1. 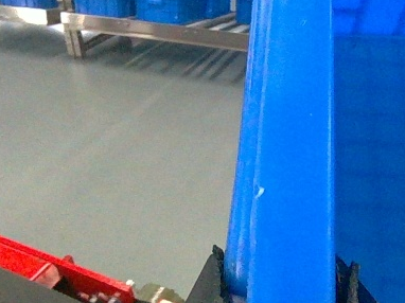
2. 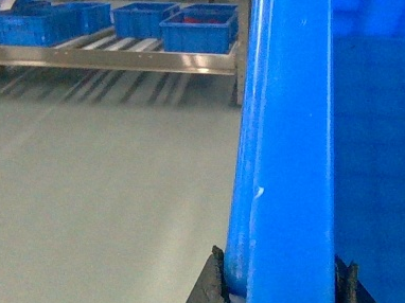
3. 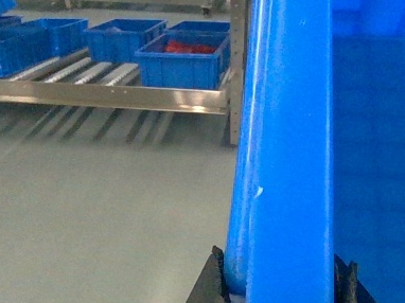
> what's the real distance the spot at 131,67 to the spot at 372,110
2.152 m
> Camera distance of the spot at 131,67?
2.321 m
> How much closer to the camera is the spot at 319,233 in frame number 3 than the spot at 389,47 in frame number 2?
0.199 m
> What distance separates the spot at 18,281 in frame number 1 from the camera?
0.455 m
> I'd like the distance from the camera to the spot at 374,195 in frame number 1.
0.245 m
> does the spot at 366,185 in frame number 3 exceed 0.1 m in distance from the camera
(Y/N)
Y
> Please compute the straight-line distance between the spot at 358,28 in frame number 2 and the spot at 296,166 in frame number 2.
0.228 m
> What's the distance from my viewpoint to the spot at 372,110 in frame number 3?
0.265 m
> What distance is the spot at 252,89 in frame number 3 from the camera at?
0.098 m
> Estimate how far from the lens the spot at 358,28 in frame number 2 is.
0.277 m
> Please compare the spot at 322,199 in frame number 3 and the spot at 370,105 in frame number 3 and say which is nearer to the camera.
the spot at 322,199 in frame number 3
